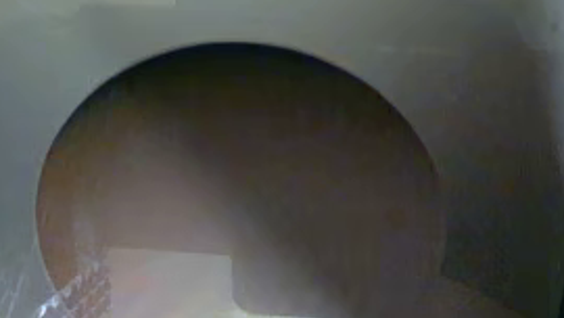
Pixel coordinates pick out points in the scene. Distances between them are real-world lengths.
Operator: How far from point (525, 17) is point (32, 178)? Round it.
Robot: 0.06m
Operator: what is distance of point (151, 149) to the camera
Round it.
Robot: 0.08m
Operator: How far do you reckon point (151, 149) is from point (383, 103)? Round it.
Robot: 0.03m
